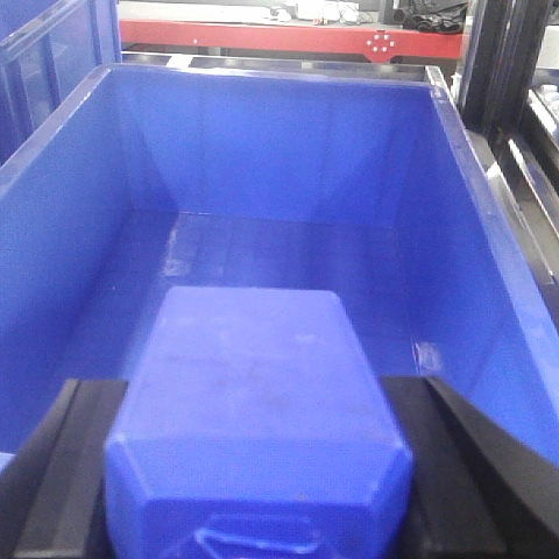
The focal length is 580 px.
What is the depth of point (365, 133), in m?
0.618
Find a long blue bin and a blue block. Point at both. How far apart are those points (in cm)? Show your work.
Long blue bin: at (167, 177), depth ≈ 66.3 cm
Blue block: at (255, 445), depth ≈ 7.2 cm
Difference across the image ≈ 15.3 cm
Depth difference = 66.3 - 7.2 = 59.1 cm
Straight-line distance = √(difference across the image² + depth difference²) = √(15.3² + 59.1²) = 61.0 cm
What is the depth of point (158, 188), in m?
0.671
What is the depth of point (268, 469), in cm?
7.0
